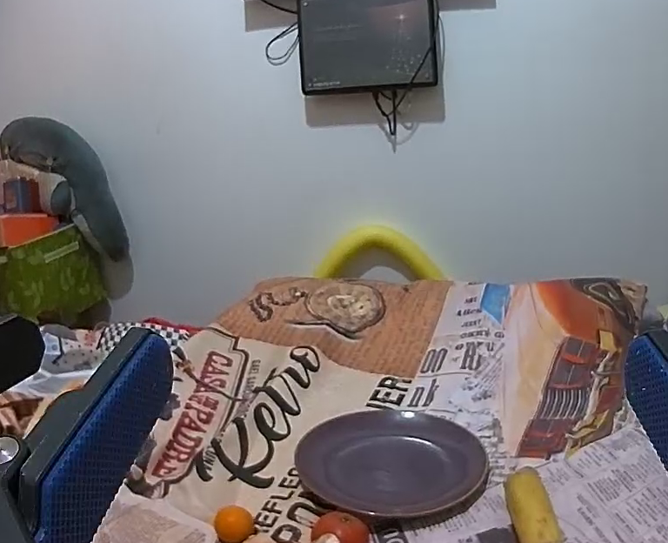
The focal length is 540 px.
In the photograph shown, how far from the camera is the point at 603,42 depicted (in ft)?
4.29

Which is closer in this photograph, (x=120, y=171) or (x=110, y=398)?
(x=110, y=398)

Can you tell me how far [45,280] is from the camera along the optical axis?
1.56 metres

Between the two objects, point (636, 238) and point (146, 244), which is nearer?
point (636, 238)

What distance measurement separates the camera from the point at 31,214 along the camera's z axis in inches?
61.74

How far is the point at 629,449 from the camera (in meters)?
0.48

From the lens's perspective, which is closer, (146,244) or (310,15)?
(310,15)

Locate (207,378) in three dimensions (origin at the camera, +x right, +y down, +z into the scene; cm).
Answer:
(-17.4, 14.8, 71.5)

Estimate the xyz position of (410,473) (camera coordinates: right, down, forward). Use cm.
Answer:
(7.3, 21.0, 52.4)

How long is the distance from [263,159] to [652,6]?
4.240 ft

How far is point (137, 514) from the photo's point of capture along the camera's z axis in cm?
46.7

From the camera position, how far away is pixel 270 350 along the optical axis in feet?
2.56

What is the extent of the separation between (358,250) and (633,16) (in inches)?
43.24

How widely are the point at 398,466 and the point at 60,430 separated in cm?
49.7

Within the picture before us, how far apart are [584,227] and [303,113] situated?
0.92 meters

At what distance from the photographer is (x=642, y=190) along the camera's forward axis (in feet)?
4.65

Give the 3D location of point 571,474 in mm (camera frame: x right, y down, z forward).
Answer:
(229, 213, 478)

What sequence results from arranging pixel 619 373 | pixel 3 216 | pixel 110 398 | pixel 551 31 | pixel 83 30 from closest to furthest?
pixel 110 398, pixel 619 373, pixel 551 31, pixel 3 216, pixel 83 30

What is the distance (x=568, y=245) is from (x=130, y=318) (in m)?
1.57

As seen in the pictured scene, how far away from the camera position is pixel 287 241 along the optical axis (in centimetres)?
171.3

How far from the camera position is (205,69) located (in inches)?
62.85

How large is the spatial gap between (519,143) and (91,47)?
4.889 ft

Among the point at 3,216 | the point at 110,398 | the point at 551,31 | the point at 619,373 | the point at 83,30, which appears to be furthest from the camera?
the point at 83,30
